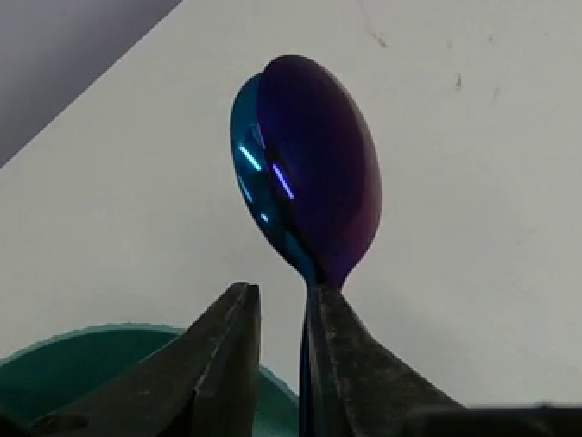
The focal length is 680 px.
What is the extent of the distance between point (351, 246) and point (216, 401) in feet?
0.228

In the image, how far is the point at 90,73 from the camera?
42.6 centimetres

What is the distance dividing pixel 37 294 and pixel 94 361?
14.0 cm

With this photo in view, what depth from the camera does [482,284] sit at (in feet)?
0.899

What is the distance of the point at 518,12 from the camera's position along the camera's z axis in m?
0.350

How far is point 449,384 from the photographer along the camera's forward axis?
256mm

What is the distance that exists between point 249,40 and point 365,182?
0.826ft

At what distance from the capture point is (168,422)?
7.1 cm

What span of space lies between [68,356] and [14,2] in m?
0.251

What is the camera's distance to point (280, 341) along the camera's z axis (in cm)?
28.0

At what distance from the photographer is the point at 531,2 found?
35.2cm

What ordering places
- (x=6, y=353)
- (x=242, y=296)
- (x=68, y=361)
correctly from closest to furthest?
(x=242, y=296) < (x=68, y=361) < (x=6, y=353)

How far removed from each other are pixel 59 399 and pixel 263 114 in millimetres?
113

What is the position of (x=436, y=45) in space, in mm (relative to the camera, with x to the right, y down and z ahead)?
(76, -90, 350)

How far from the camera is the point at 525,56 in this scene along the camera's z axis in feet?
1.095

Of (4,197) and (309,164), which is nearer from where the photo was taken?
(309,164)

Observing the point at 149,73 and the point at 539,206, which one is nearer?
the point at 539,206

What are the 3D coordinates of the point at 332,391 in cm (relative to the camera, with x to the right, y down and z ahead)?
(0.5, 2.2, 8.5)

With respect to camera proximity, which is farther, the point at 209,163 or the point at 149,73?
the point at 149,73

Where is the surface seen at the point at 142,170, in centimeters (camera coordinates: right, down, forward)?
(-7.6, -2.5, 34.9)

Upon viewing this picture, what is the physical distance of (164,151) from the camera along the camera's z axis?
13.87 inches

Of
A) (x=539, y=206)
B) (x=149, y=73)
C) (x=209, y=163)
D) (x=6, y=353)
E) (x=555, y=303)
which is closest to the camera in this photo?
(x=555, y=303)
